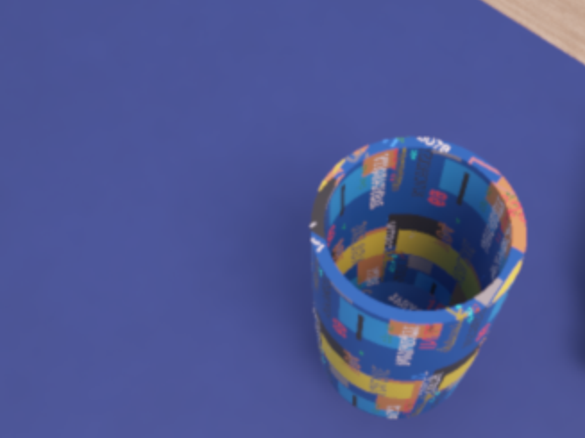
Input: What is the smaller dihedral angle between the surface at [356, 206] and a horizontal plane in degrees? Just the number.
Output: 90
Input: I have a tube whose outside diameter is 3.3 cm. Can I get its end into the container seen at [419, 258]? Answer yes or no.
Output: Yes
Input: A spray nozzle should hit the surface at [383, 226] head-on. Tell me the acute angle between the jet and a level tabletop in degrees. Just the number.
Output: 1
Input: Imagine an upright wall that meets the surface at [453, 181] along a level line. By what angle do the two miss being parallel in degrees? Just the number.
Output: 0
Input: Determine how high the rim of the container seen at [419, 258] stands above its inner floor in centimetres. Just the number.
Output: 11.5
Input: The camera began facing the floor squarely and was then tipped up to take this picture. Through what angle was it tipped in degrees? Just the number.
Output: 30
